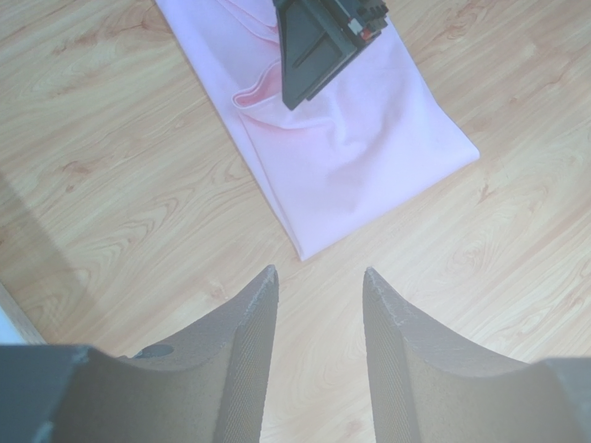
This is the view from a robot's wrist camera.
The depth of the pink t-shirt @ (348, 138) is 15.3 inches.
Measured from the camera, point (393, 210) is 15.5 inches away.
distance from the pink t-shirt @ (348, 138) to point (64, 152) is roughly 10.6 inches
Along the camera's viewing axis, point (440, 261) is 15.3 inches out.
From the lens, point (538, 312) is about 15.1 inches away.
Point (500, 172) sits 16.0 inches from the camera.
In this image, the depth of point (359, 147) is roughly 15.1 inches.
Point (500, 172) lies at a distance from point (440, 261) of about 4.6 inches.
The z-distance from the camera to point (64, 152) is 15.3 inches.
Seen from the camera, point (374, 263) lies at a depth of 15.2 inches.
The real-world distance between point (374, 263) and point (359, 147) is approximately 4.5 inches.
